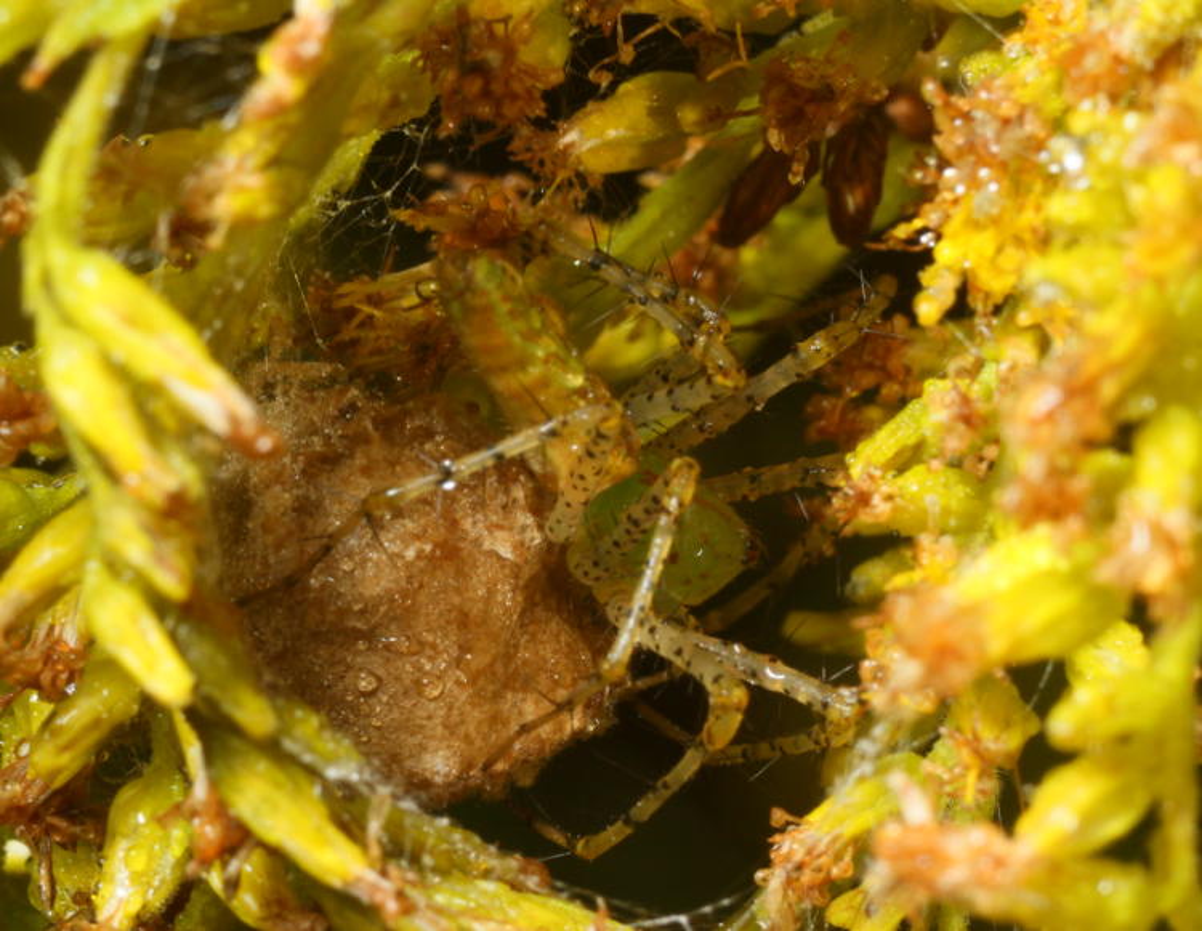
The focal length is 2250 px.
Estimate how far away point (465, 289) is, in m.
0.10
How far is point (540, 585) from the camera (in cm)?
10.1
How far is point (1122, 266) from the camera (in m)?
0.07
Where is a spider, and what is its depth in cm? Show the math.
Pixel: (635, 487)
Opposite edges: (558, 242), (726, 742)
Span in the image = sqrt((726 - 558)^2 + (742 - 242)^2) = 527 px
Actual span: about 2.4 cm
Distance = focal length * actual span / span in the image = 2250 * 2.4 / 527 = 10.2 cm
